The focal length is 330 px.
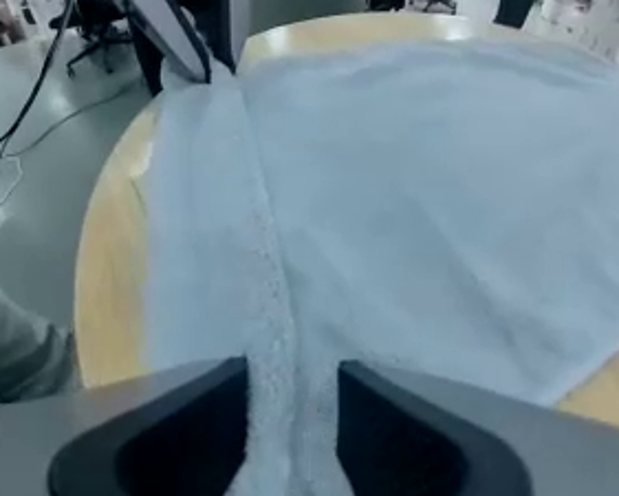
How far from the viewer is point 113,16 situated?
1.90 metres

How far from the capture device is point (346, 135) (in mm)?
204

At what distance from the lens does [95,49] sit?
2.10 m

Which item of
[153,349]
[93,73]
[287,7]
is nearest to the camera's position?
[153,349]

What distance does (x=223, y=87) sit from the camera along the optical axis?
21.2 cm

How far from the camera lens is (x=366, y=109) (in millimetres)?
220

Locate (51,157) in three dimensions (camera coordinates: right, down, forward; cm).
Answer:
(-140.2, -45.4, 147.3)

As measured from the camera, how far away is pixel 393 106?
0.22m

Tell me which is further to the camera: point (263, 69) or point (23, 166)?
point (23, 166)

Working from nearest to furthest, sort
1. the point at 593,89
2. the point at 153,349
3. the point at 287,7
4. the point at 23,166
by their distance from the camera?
the point at 153,349, the point at 593,89, the point at 287,7, the point at 23,166

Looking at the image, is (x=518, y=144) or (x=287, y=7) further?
(x=287, y=7)

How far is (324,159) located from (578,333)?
0.542 ft

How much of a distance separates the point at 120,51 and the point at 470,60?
292.0cm

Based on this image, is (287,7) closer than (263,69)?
No

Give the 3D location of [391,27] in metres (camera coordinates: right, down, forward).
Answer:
(0.103, -0.268, 0.349)

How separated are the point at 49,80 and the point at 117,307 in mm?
2989

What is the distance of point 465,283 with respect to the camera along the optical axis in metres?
0.15

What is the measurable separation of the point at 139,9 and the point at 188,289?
0.637 ft

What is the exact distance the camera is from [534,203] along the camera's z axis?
0.17m

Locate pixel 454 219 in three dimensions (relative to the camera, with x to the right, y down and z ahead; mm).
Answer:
(77, -14, 168)

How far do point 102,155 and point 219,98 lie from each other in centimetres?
165.8

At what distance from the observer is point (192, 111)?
0.20m

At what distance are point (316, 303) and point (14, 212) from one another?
180.8 cm
